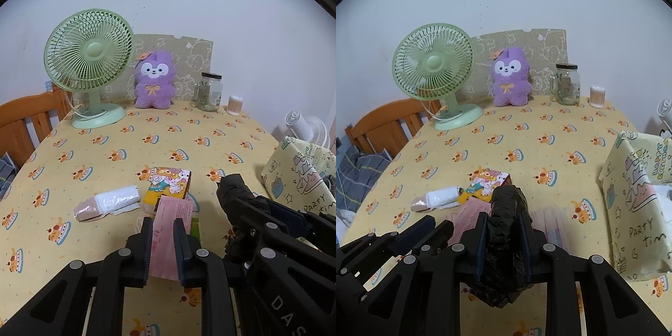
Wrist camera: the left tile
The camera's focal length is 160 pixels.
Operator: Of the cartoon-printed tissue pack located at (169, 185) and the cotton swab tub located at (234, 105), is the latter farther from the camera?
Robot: Yep.
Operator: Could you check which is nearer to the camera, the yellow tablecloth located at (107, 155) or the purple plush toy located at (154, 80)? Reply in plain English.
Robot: From the camera's viewpoint, the closer of the yellow tablecloth located at (107, 155) and the purple plush toy located at (154, 80) is the yellow tablecloth.
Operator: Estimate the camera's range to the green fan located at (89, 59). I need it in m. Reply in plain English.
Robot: Relative to the camera, the green fan located at (89, 59) sits at a depth of 0.247 meters.
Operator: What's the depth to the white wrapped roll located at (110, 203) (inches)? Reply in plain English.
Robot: Seen from the camera, the white wrapped roll located at (110, 203) lies at a depth of 7.5 inches.
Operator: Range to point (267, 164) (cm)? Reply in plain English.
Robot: Measured from the camera, point (267, 164) is 23.8 centimeters away.
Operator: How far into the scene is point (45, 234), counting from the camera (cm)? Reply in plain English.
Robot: Point (45, 234) appears at a camera distance of 15.3 centimeters.
